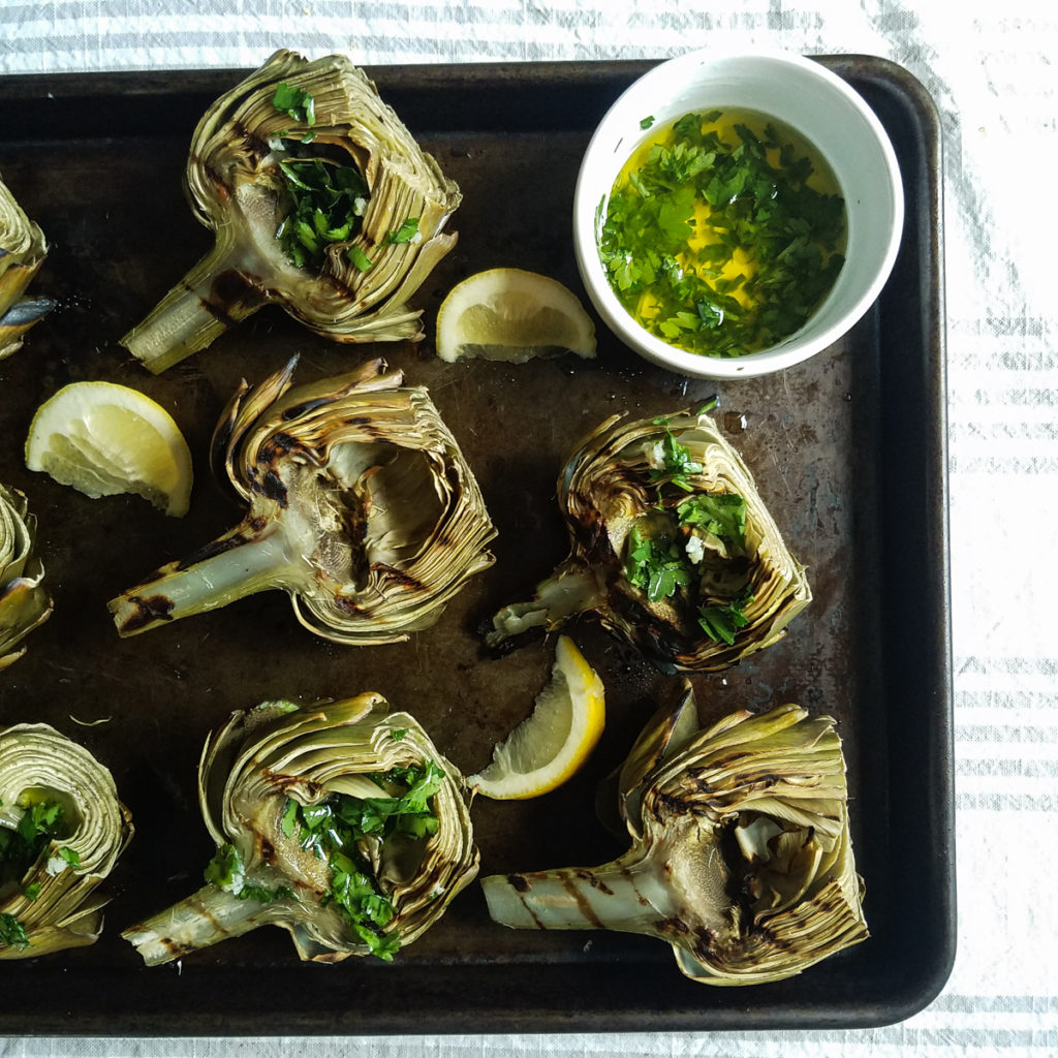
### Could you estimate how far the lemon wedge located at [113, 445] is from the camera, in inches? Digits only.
19.7

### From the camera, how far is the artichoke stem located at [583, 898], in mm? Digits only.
506

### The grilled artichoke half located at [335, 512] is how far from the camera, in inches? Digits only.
19.6

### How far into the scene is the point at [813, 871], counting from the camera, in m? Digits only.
0.489

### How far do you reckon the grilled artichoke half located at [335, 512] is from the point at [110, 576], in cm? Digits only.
7.7

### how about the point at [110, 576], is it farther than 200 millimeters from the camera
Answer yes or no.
yes

